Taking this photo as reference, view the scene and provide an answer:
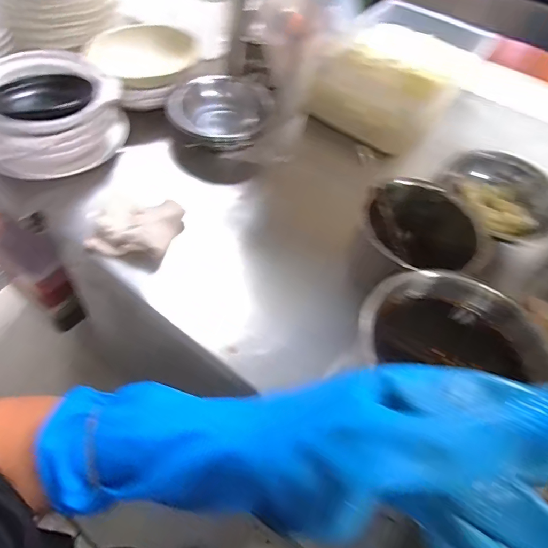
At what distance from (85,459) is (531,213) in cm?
67.4

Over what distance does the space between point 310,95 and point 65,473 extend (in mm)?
765

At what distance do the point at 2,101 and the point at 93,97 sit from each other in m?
0.131

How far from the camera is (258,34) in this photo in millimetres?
754

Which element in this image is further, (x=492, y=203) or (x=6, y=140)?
(x=492, y=203)

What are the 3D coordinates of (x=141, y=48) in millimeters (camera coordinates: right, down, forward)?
(-262, -449, 766)

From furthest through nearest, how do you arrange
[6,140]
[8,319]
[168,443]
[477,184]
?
[8,319] → [477,184] → [6,140] → [168,443]

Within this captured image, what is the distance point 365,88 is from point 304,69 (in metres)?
0.117

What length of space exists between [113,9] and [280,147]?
0.468 metres

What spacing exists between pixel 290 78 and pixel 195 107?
0.666 ft

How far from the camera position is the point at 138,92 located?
0.667 meters

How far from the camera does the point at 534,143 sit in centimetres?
93.9

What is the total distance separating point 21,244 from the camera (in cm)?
91.1

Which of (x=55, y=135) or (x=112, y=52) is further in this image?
(x=112, y=52)

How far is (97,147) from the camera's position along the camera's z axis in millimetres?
631

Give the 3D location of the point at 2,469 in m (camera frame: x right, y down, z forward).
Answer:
(-0.144, 0.103, 0.208)

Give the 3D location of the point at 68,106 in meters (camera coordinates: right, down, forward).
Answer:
(-0.297, -0.244, 0.548)

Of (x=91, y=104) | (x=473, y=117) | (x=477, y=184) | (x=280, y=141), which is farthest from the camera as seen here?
(x=473, y=117)

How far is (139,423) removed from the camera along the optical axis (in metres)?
0.209

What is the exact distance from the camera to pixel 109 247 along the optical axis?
56.4 centimetres

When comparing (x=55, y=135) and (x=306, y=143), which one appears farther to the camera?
(x=306, y=143)

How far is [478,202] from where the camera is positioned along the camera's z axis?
672 mm

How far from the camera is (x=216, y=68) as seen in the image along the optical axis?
800mm
